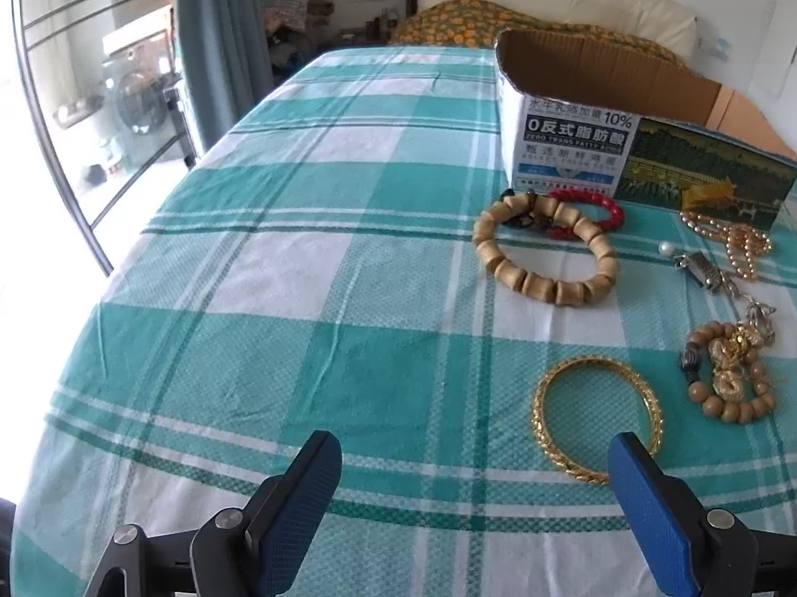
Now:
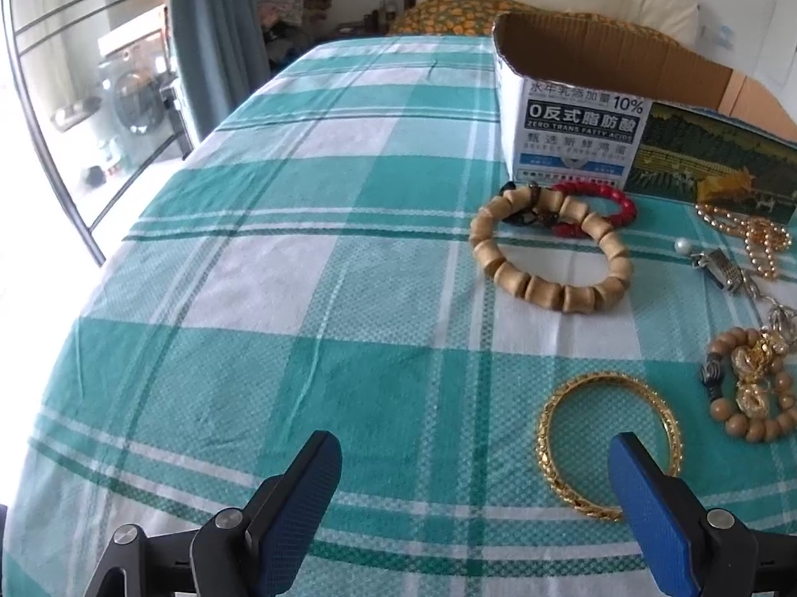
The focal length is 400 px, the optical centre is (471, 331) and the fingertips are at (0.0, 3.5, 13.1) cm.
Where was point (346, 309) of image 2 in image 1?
[362, 299]
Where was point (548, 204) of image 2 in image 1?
[543, 210]
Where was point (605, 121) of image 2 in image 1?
[597, 134]
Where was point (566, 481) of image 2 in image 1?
[558, 447]
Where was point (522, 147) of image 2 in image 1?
[521, 157]
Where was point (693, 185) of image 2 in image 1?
[678, 194]
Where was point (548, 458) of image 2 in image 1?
[542, 427]
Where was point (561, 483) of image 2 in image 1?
[554, 448]
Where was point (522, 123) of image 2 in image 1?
[521, 136]
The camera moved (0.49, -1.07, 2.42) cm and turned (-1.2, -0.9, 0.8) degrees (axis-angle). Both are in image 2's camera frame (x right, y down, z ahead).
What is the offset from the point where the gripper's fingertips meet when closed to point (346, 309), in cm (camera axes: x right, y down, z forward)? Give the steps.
Match in image 1: (362, 299)
Lens distortion: small
With the camera's turn undone = (362, 299) rotated by (1.2, 0.9, -0.8) degrees = (368, 292)
Shift in x = 368 - 346 = 22 px
Pixels from centre = 368 - 471 = -103 px
Depth = (focal length * move right - pixels from centre * move ahead) / shift = (400 * 0.49 - (-103) * 2.42) / 22 = (196 - (-249.26)) / 22 = 445.26 / 22 = 20.2 cm
Right of the camera ~ -6.6 cm
Down from the camera ~ -1.1 cm
From the fingertips = (right, down, depth) - fingertips = (-6.6, -1.1, 20.2) - (0.0, 3.5, 13.1) = (-6.6, -4.6, 7.1) cm
Would the fingertips close on that exact spot? no
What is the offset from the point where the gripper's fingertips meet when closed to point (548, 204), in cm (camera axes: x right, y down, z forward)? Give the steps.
Match in image 1: (543, 210)
Lens distortion: small
With the camera's turn undone = (543, 210) rotated by (1.2, 0.9, -0.8) degrees = (548, 199)
Shift in y = 199 - 204 = -5 px, too small to triangulate
Estimated depth ~ 22.4 cm
Right of the camera ~ 4.5 cm
Down from the camera ~ -7.4 cm
From the fingertips = (right, down, depth) - fingertips = (4.5, -7.4, 22.4) - (0.0, 3.5, 13.1) = (4.5, -10.9, 9.3) cm
Would the fingertips close on that exact spot? no
